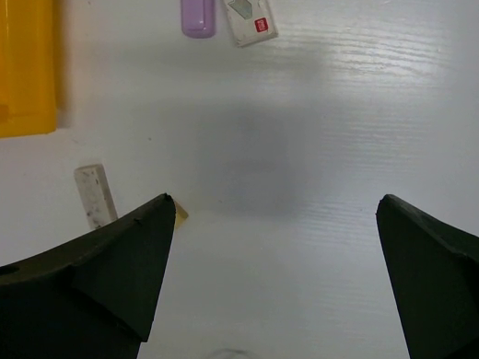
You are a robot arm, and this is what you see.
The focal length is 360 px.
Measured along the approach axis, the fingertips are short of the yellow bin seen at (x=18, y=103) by 11 cm.
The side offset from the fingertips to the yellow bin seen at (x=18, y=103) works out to 18 cm to the left.
